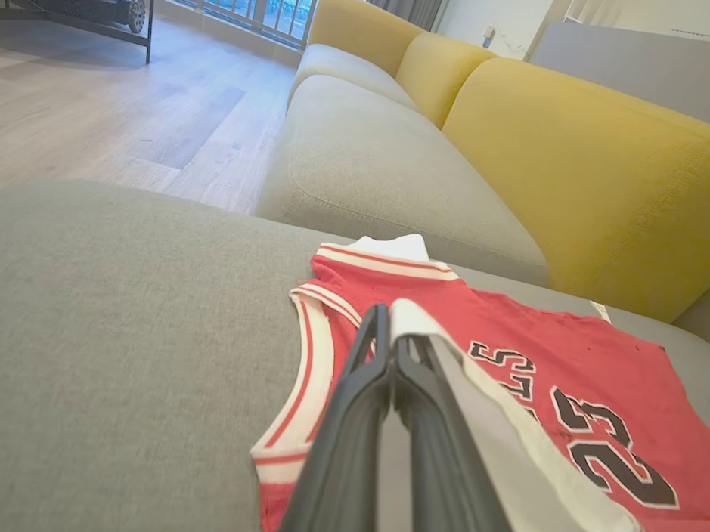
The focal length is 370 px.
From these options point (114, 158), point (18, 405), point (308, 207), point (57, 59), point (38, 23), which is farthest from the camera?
point (38, 23)

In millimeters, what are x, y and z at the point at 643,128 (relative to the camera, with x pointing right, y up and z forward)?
(551, 265, 658)

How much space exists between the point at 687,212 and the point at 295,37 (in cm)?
358.7

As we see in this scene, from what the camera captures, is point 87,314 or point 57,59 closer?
point 87,314

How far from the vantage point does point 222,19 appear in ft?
10.485

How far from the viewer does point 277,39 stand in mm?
3371

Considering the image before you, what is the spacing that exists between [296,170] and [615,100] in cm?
71.3

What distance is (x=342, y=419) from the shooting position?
2.61 inches

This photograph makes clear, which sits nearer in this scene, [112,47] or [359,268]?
[359,268]

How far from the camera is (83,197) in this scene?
345 millimetres

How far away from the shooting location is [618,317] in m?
0.511

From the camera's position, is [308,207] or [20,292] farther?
[308,207]

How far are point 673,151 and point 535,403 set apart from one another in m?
0.605

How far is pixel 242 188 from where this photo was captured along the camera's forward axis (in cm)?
122.9

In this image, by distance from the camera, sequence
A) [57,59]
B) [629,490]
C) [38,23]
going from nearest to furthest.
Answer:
1. [629,490]
2. [57,59]
3. [38,23]

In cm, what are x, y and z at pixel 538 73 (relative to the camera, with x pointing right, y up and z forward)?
(55.4, 58.3, 108.2)

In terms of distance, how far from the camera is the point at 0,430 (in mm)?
170

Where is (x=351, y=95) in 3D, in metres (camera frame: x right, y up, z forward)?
(-0.009, 0.538, 1.193)

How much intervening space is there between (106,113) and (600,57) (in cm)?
170.0

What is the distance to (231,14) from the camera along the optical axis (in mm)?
3269

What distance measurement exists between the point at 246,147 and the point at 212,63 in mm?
1329

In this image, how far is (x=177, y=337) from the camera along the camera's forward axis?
238 millimetres

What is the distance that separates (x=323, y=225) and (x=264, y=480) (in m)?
0.431
